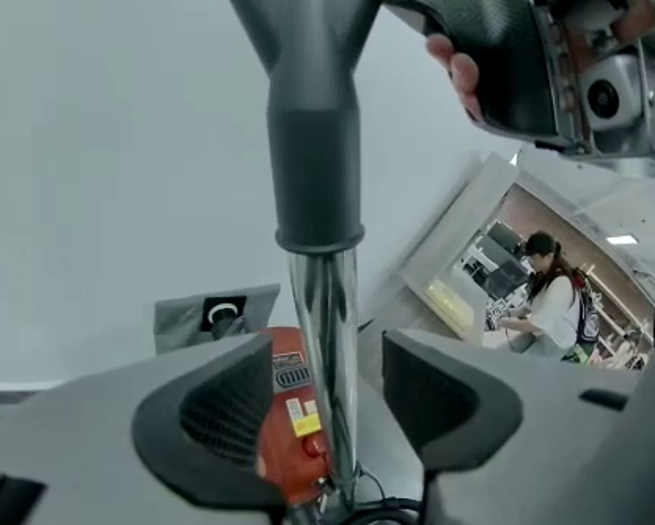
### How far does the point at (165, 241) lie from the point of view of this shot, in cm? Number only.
29

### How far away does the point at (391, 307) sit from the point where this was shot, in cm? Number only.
109

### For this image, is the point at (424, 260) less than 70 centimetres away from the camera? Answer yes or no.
No

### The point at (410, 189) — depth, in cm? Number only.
63

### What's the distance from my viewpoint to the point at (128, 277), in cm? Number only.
29

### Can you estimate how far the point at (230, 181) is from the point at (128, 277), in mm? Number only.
209

